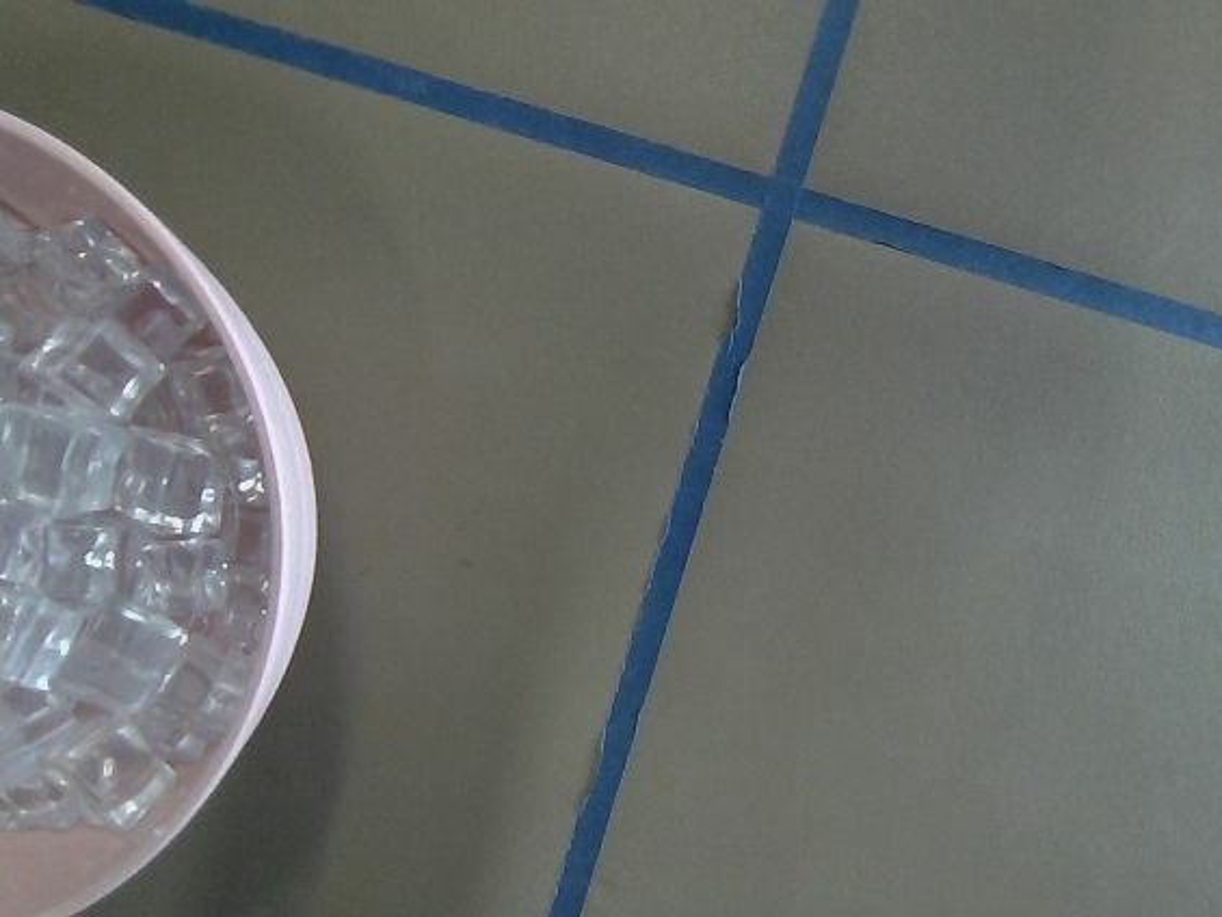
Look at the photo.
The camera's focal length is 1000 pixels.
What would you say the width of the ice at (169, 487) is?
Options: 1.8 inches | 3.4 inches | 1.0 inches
1.0 inches

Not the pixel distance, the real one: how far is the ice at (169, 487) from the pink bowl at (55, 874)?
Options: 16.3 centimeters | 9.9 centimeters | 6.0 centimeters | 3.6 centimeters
9.9 centimeters

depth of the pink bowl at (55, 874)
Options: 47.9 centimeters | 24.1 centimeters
24.1 centimeters

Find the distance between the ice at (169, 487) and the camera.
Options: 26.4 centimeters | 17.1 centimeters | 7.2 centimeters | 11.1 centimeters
26.4 centimeters

